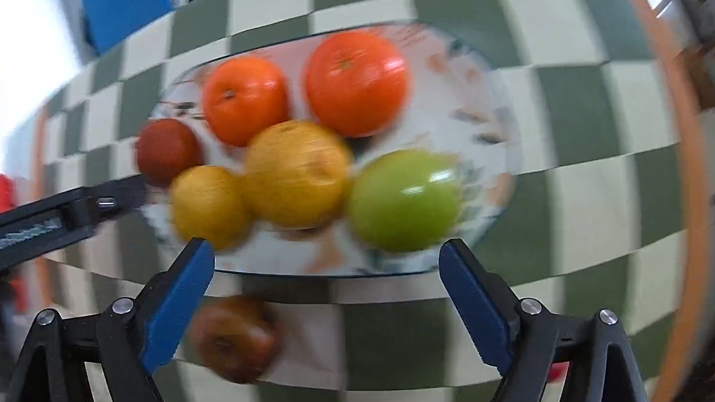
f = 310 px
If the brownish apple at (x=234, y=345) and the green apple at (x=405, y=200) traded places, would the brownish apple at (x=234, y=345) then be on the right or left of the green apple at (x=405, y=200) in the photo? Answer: Right.
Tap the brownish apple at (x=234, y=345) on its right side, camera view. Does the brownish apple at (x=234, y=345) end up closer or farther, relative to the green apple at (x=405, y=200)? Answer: Farther.
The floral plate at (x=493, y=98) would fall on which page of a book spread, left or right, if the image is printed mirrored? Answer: Left.
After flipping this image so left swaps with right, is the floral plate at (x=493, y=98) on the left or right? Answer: Left.
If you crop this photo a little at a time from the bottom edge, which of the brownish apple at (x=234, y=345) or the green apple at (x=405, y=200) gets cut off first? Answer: The brownish apple.
